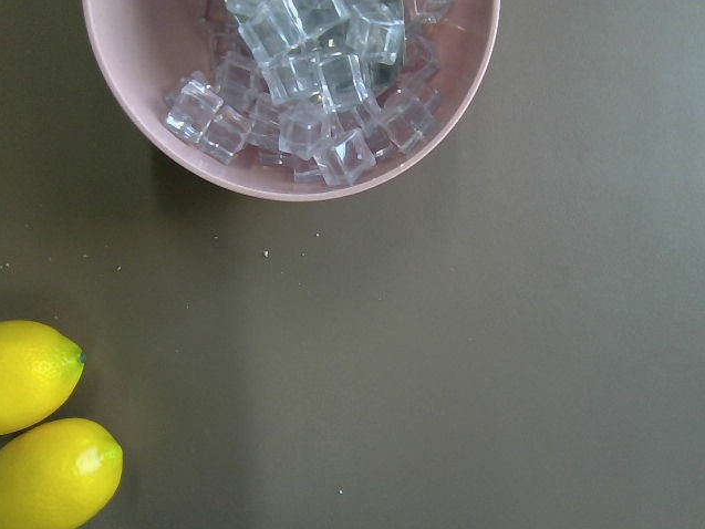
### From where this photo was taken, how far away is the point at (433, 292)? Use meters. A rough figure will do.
approx. 0.36 meters

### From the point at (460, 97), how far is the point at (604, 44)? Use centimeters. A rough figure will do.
approx. 16 centimeters

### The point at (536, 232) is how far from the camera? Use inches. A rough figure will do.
approx. 14 inches

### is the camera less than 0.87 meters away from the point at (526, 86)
yes

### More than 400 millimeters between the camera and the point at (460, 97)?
no

